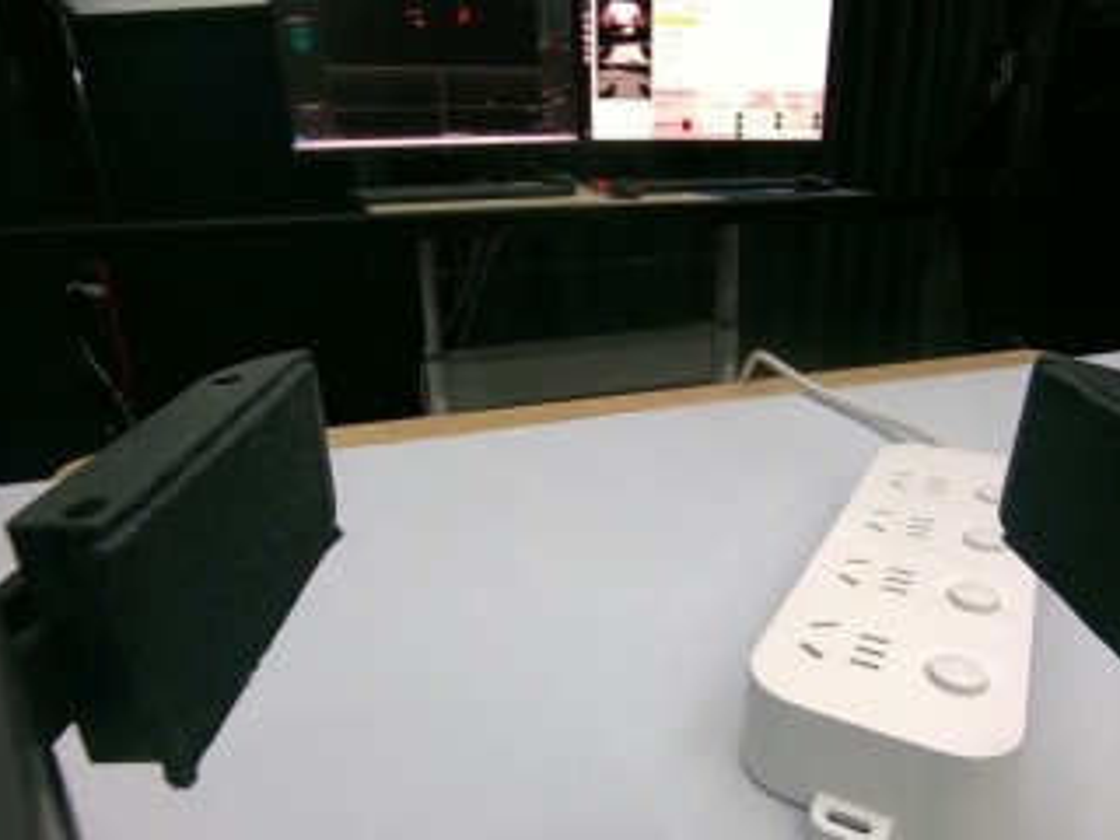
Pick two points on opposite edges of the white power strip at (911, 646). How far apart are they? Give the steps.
Physical size ≈ 7.0 cm
Opposite edges: (768, 630), (1028, 659)
Apparent size = √((1028 − 768)² + (659 − 630)²) = 262 px
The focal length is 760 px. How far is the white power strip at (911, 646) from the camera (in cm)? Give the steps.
Distance from the camera = focal length × physical size ÷ apparent size = 760 × 7.0 ÷ 262 = 20.3 cm
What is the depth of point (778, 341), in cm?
239.4
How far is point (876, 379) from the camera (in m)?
0.631
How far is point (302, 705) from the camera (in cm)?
23.9
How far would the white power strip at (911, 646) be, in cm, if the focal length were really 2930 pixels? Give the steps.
Distance from the camera = focal length × physical size ÷ apparent size = 2930 × 7.0 ÷ 262 = 78.3 cm
